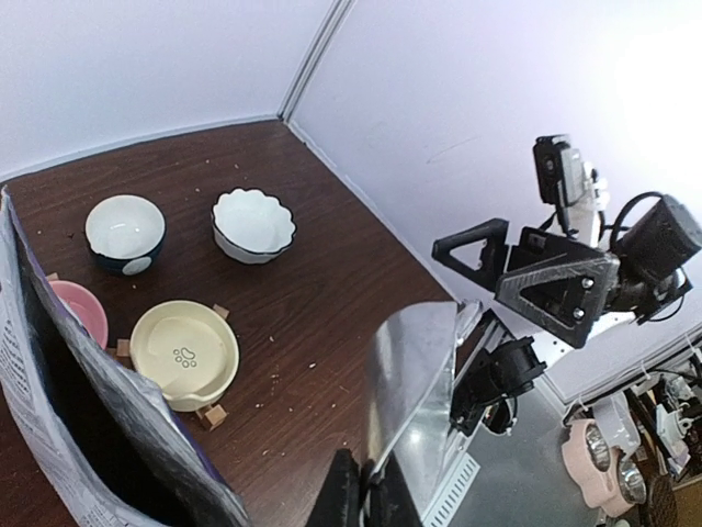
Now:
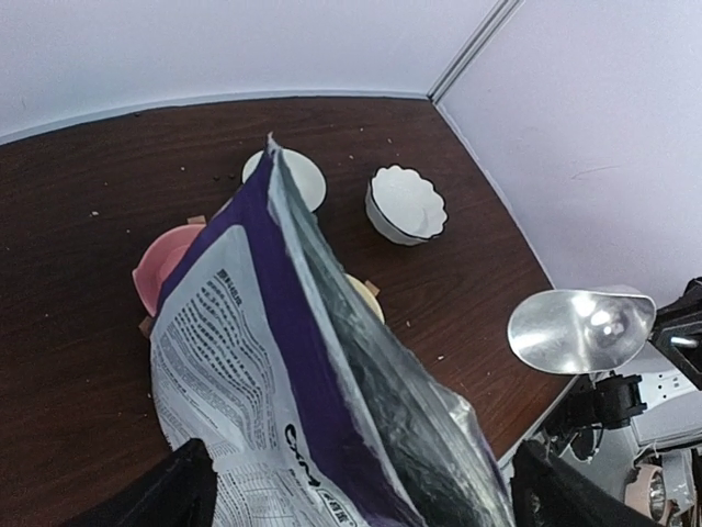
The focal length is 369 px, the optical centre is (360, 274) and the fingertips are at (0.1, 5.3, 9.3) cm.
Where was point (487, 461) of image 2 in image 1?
[191, 440]
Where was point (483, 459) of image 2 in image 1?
[185, 438]
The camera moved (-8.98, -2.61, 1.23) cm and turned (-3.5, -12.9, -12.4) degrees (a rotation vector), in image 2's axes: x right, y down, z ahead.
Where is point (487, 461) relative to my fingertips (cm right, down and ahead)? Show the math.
In image 1: (191, 440)
Lens distortion: too large to triangulate
Depth by eye ≈ 11.2 cm
Right of the camera ≈ 4.4 cm
Down from the camera ≈ 6.5 cm
From the fingertips = (right, down, depth) - fingertips = (4.4, 6.5, 11.2) - (0.1, 5.3, 9.3) = (4.3, 1.2, 1.9) cm
Between the fingers? no
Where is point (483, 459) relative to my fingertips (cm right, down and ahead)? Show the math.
In image 1: (185, 438)
Lens distortion: too large to triangulate
Depth by eye ≈ 11.2 cm
Right of the camera ≈ 4.2 cm
Down from the camera ≈ 6.4 cm
From the fingertips = (right, down, depth) - fingertips = (4.2, 6.4, 11.2) - (0.1, 5.3, 9.3) = (4.1, 1.1, 1.9) cm
Between the fingers? maybe
